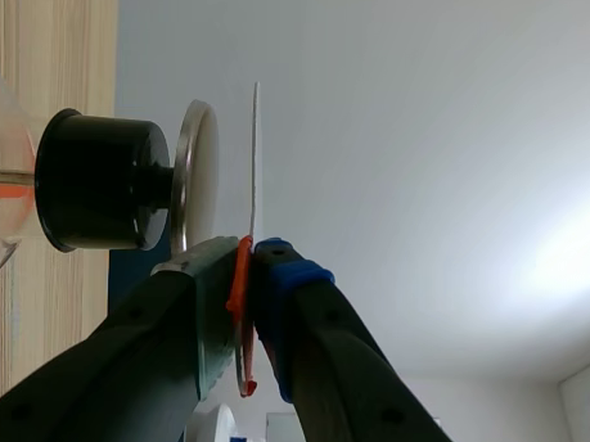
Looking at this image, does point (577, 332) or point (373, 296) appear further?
point (577, 332)

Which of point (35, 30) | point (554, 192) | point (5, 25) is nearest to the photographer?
point (5, 25)

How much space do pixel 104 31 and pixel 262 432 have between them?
7.686 feet

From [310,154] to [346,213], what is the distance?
27.7cm

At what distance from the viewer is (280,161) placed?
135.3 cm

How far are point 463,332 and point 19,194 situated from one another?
2.259 meters

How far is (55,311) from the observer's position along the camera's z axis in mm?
401

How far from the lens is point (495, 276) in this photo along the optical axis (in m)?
1.793

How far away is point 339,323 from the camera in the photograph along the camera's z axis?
8.9 cm

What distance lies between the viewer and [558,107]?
1.169 m

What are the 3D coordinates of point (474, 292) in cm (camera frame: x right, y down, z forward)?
(68.3, 27.1, 189.2)

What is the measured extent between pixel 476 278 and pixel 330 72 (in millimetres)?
1039

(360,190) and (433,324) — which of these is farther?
(433,324)

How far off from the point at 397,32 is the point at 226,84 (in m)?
0.385

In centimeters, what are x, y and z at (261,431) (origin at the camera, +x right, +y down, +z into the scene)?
(-16.7, 105.8, 248.0)

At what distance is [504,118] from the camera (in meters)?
1.204

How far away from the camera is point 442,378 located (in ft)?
8.680

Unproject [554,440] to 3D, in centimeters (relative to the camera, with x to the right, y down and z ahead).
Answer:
(132.7, 111.9, 248.8)

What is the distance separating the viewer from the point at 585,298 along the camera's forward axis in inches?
74.22

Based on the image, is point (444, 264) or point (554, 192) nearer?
point (554, 192)

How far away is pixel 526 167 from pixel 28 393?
1.432 m

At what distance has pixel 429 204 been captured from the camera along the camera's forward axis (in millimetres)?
1475

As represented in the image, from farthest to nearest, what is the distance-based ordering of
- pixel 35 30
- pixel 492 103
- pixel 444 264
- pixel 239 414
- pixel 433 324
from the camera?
1. pixel 239 414
2. pixel 433 324
3. pixel 444 264
4. pixel 492 103
5. pixel 35 30
